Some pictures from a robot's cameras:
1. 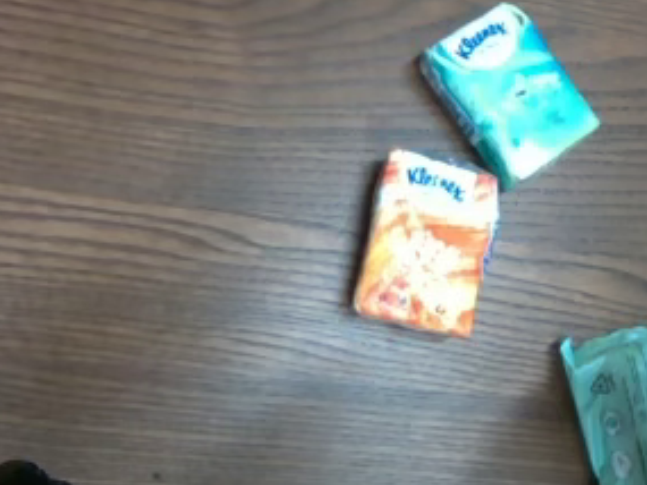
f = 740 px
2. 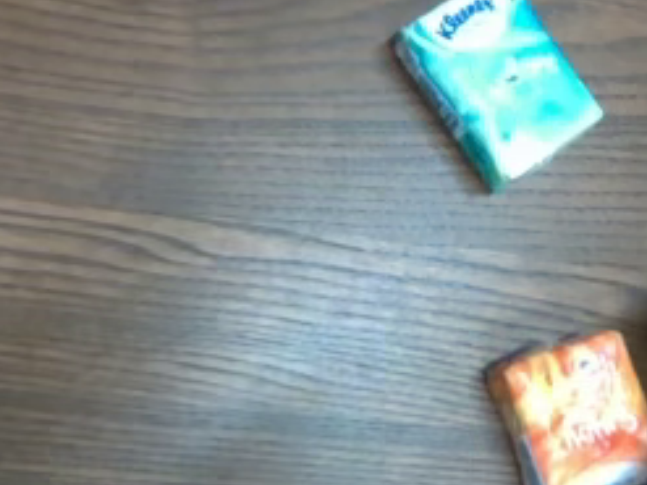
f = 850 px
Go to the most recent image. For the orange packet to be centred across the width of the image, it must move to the left.
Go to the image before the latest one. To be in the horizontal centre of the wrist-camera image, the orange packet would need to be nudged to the left.
